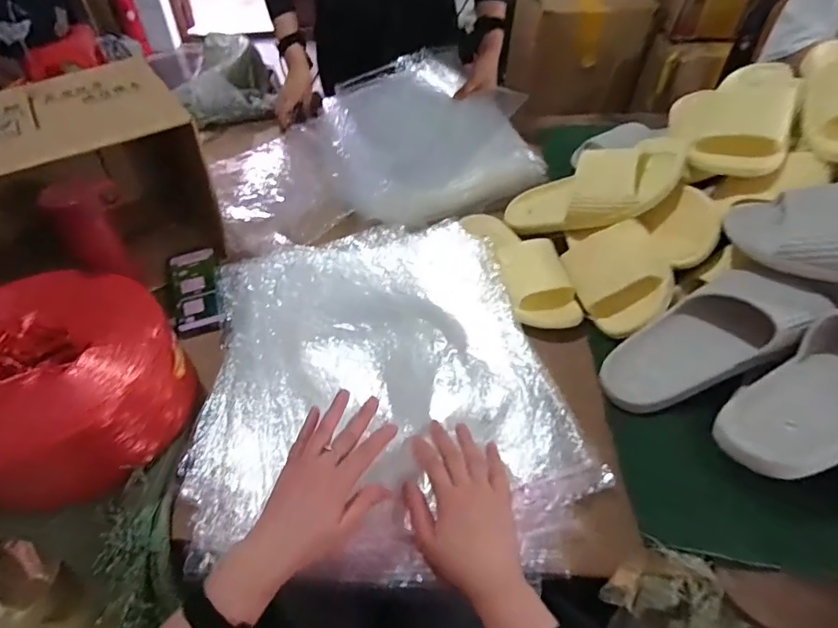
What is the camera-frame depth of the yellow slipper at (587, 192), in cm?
74.1
